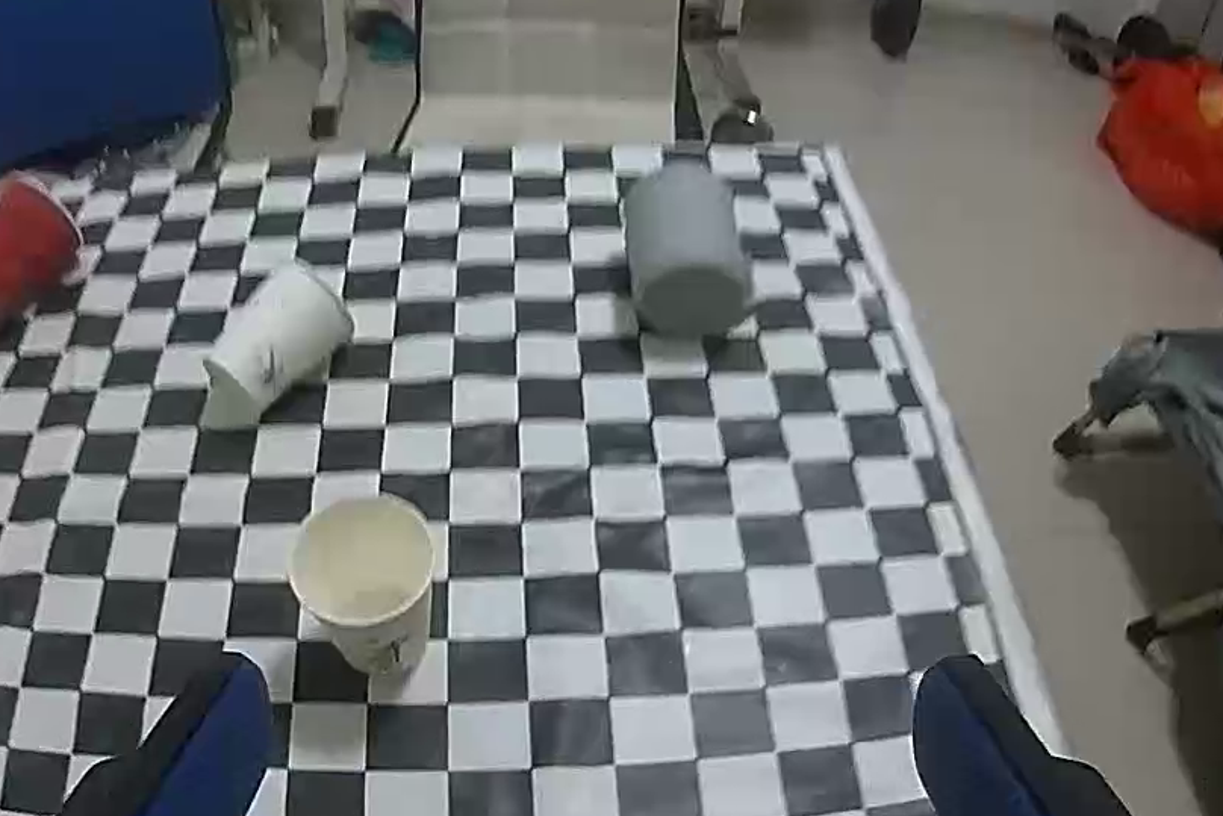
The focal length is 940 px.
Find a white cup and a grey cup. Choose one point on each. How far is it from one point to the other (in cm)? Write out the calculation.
White cup: pixel (276, 347), depth ≈ 58.4 cm
Grey cup: pixel (686, 268), depth ≈ 62.5 cm
Gap across the image ≈ 27.4 cm
Depth gap = 62.5 - 58.4 = 4.1 cm
Total distance = √(gap across the image² + depth gap²) = √(27.4² + 4.1²) = 27.7 cm
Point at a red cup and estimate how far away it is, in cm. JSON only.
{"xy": [9, 252], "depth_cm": 62.6}
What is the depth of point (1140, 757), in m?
1.194
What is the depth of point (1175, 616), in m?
1.256
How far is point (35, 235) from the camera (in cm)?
63.9
